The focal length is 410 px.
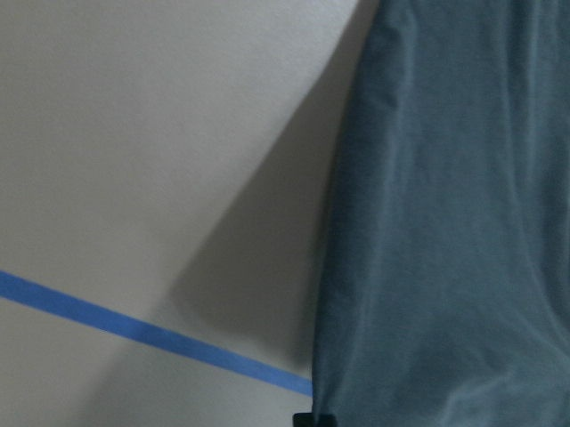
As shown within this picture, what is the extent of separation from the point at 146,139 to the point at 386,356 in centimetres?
17.0

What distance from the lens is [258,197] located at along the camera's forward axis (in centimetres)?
21.0

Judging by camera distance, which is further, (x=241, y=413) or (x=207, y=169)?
(x=241, y=413)

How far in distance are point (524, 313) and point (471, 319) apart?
0.051m

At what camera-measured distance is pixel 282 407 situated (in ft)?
0.814

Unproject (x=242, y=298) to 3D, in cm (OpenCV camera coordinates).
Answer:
(-2.2, 4.3, 21.6)

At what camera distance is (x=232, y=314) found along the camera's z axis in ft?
0.704

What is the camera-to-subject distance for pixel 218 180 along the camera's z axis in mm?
199

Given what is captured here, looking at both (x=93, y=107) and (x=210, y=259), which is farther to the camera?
(x=210, y=259)

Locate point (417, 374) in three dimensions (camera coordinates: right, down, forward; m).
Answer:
(0.076, 0.091, 0.239)

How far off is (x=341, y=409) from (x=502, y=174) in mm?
177

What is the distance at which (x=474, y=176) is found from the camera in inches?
10.14

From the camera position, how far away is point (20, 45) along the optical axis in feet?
0.484

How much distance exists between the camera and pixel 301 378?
251 mm

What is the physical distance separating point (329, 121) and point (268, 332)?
119 millimetres

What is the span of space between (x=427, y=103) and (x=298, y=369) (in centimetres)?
17.2

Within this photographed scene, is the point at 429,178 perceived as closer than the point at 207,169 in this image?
No

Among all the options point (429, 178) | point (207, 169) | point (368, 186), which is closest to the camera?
point (207, 169)

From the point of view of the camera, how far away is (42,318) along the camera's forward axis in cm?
17.1

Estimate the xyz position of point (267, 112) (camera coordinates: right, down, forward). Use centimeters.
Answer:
(-0.9, -5.1, 20.4)

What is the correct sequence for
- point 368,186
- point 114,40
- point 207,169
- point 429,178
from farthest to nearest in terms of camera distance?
point 429,178, point 368,186, point 207,169, point 114,40

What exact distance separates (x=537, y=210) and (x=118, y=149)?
27.7 centimetres

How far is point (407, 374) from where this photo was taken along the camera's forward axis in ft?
0.777
